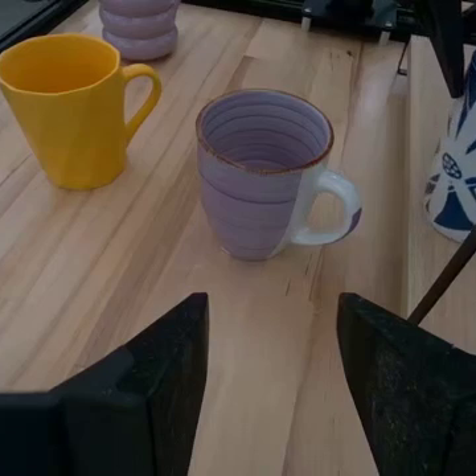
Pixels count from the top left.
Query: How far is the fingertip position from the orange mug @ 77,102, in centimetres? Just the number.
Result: 25.1
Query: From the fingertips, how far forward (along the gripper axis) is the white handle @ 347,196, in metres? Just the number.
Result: 0.159
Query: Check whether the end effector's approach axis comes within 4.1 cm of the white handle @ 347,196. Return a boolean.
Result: false
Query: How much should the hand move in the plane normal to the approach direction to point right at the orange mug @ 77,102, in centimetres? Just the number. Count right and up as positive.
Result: (-12.4, 4.6)
